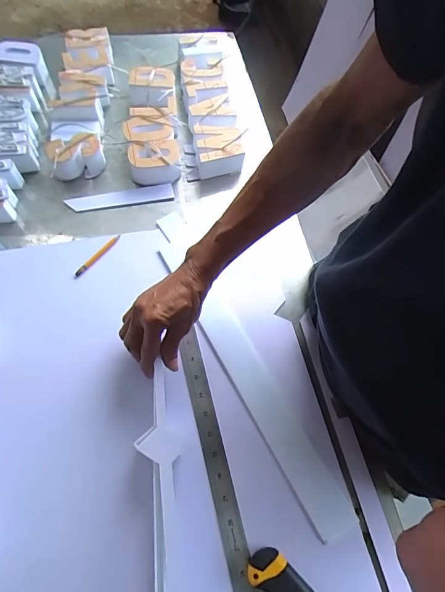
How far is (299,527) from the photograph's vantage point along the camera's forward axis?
1.387 ft

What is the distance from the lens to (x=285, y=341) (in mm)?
534

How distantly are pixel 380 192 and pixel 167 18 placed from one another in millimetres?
1789

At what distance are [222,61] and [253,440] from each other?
2.255 ft

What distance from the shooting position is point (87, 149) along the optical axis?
577mm

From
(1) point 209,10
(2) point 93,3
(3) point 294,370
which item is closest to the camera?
(3) point 294,370

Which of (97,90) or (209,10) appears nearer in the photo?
(97,90)

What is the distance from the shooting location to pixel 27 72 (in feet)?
2.083

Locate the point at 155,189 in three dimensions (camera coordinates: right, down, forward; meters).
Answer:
(-0.116, -0.182, 0.605)

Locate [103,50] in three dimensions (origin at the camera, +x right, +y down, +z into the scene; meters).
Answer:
(-0.224, -0.465, 0.668)

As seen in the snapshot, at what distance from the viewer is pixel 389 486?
458mm

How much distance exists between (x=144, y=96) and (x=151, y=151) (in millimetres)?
161

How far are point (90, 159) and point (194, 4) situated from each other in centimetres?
217.4

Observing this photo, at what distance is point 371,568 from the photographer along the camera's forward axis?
0.419 m

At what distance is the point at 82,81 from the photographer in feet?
2.091

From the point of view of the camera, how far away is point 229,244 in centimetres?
41.4

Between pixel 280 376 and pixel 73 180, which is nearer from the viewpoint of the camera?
pixel 280 376

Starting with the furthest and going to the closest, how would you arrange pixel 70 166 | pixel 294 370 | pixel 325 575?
pixel 70 166 → pixel 294 370 → pixel 325 575

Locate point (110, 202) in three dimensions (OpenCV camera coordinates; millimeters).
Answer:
(-186, -156, 587)

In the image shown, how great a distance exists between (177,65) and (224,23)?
1940 millimetres

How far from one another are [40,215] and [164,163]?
0.226 m

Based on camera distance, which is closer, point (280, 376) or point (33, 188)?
point (280, 376)

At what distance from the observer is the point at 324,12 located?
1481mm
